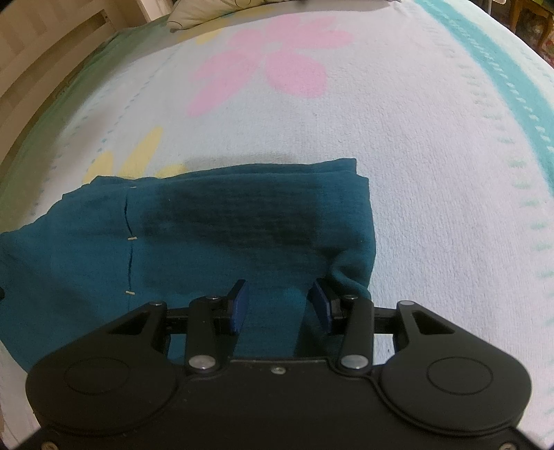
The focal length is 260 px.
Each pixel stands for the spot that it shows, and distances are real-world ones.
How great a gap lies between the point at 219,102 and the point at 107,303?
0.756 feet

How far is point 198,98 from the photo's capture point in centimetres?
27.3

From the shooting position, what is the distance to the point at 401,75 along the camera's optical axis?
0.216 metres

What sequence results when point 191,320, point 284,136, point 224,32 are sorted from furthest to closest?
1. point 224,32
2. point 284,136
3. point 191,320

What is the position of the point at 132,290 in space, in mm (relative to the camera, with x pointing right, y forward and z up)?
(-105, 157, -39)

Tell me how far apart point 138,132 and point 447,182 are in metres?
0.336

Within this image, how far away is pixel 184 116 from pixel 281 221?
21.1 centimetres

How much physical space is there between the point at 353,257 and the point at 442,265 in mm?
65

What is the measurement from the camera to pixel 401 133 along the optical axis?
0.623ft

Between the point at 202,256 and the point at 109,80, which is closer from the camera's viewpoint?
the point at 202,256

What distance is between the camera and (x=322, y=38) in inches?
10.65

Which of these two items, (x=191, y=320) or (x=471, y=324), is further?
(x=471, y=324)

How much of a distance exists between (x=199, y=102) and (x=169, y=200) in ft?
0.599

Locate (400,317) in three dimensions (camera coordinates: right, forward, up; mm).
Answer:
(40, 81, -28)

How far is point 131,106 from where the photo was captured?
0.310m

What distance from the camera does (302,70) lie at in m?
0.250

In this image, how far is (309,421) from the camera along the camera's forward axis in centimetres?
4.1

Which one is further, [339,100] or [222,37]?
[222,37]

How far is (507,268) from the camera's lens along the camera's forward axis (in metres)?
0.129

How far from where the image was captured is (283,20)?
330mm

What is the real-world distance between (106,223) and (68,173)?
22.6 centimetres

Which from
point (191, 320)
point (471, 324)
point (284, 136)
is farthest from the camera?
point (284, 136)

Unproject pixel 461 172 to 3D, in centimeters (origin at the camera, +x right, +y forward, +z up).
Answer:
(13.8, 16.4, 4.9)
